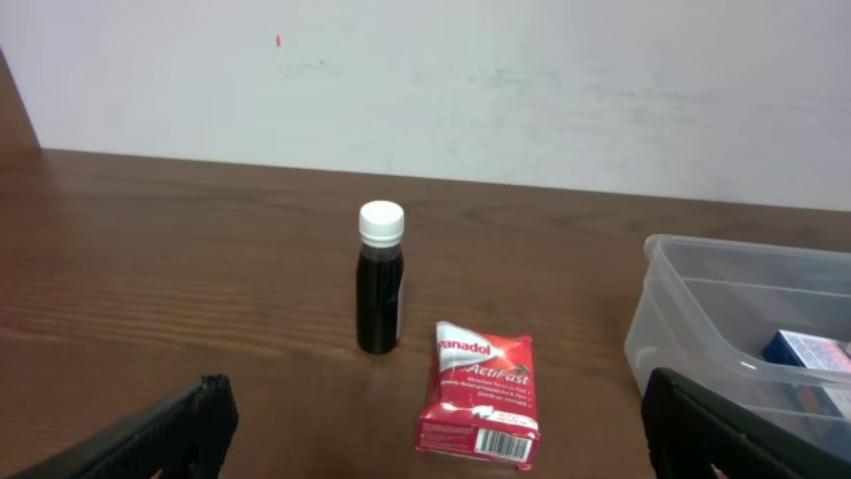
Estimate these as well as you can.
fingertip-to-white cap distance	0.20 m
